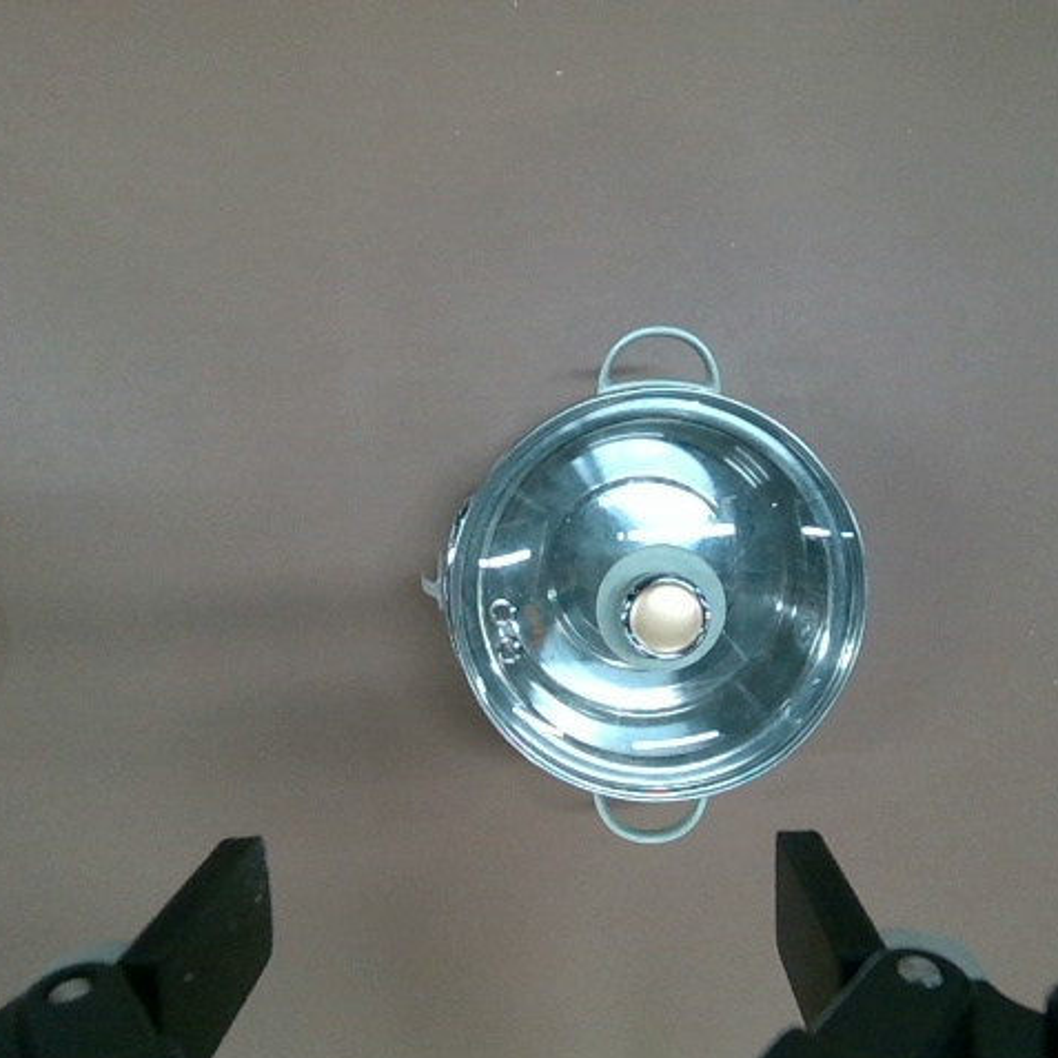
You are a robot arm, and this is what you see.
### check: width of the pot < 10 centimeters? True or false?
false

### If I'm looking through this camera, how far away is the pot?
44.3 centimeters

